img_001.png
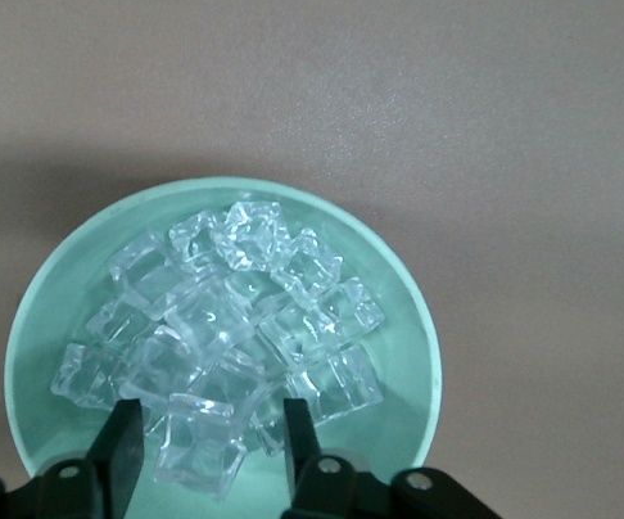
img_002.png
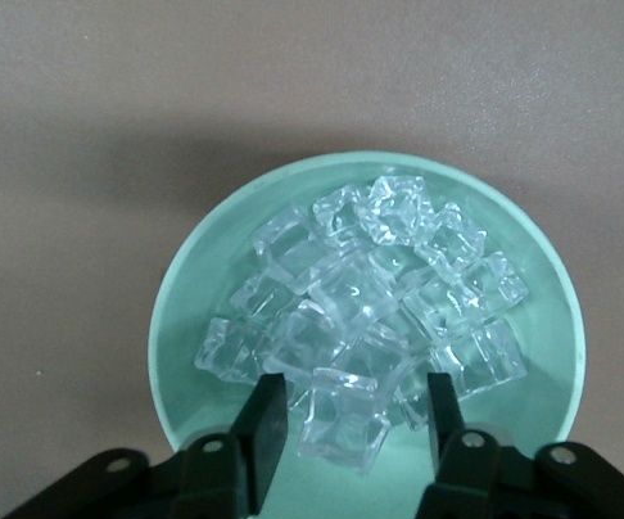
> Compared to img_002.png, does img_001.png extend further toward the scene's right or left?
right
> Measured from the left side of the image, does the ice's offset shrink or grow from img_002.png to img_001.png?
shrink
